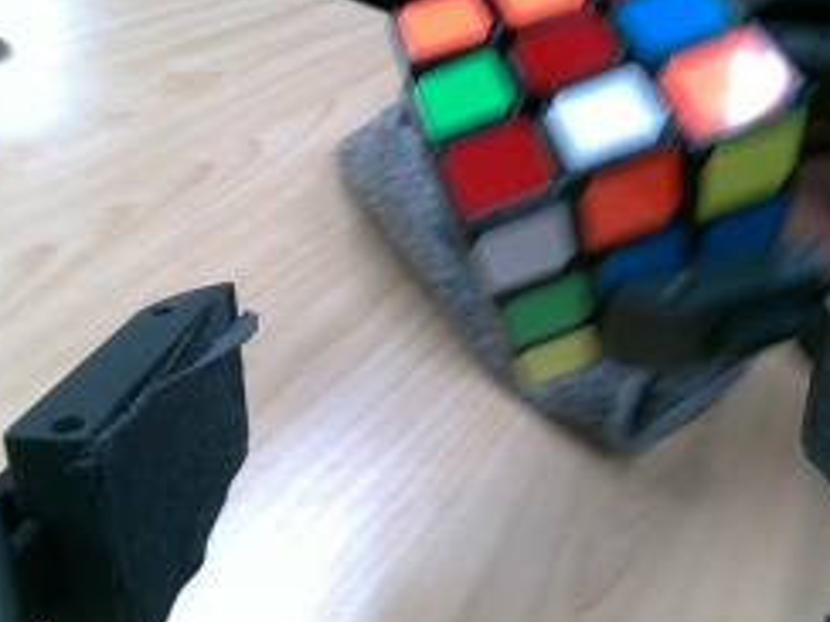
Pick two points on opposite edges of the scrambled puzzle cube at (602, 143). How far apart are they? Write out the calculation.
Physical size ≈ 7.1 cm
Opposite edges: (448, 203), (794, 70)
Size in pixels = √((794 − 448)² + (203 − 70)²) = 371 px
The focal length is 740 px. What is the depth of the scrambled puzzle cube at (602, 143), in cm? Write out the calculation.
Depth = focal length × physical size / size in pixels = 740 × 7.1 / 371 = 14.2 cm
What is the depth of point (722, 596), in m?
0.211
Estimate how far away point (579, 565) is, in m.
0.210
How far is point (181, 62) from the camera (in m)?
0.407
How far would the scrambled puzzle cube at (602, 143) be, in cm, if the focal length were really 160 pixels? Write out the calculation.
Depth = focal length × physical size / size in pixels = 160 × 7.1 / 371 = 3.1 cm
